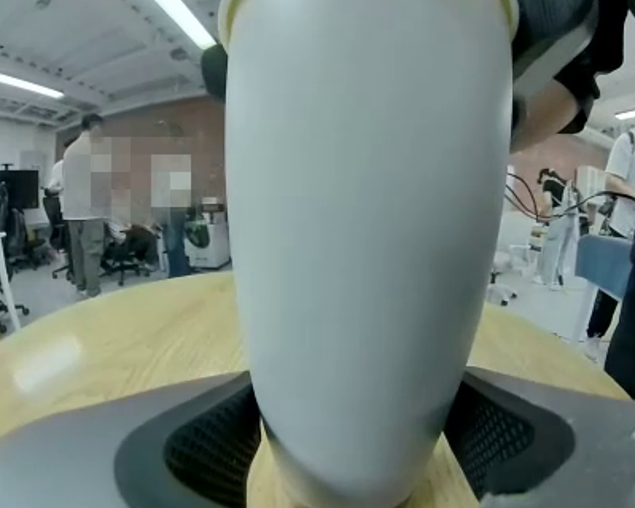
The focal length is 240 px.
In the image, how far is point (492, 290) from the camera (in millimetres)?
2146

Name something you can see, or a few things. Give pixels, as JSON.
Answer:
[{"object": "white bottle", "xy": [366, 206]}]

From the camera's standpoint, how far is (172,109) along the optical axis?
330.1 centimetres

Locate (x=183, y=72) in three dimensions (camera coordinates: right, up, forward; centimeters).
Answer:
(-207.4, 264.3, 290.6)

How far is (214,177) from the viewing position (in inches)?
137.78

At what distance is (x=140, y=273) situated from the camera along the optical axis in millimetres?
2906

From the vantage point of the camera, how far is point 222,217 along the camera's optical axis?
132.10 inches

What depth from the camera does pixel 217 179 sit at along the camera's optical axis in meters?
3.503

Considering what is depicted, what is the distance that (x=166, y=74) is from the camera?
3000 millimetres

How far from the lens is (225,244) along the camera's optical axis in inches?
135.71
